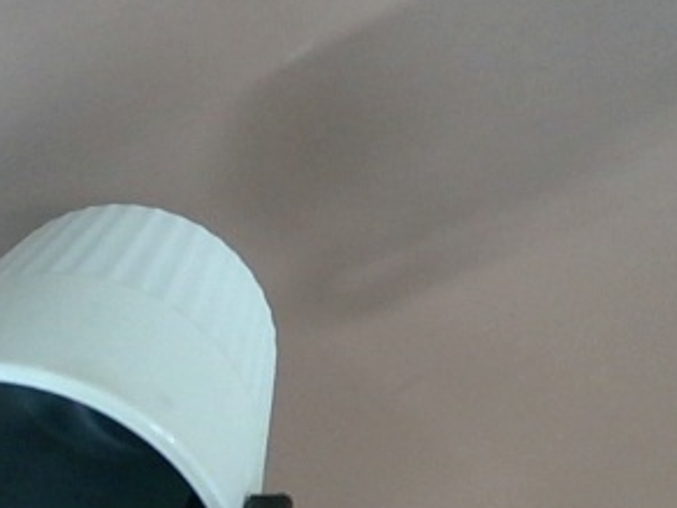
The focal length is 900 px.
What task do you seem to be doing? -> Possibly handling a cup-like object, but it's unclear
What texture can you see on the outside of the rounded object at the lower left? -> Part of its outside is covered in parallel raised ridges, while the rest looks smooth.
Which one's nearer, the surface at (226, 485) or the surface at (615, 233)? -> the surface at (226, 485)
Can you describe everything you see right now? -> I see a white, rounded, cup-like object with a dark opening at the lower left, partly cut off by the edge of my view. Behind it is a plain brownish surface with soft shadows across it. A small black piece also shows at the bottom edge.
The cup near (98, 351) is how far from the camera? Round it. -> About 0.14 m.
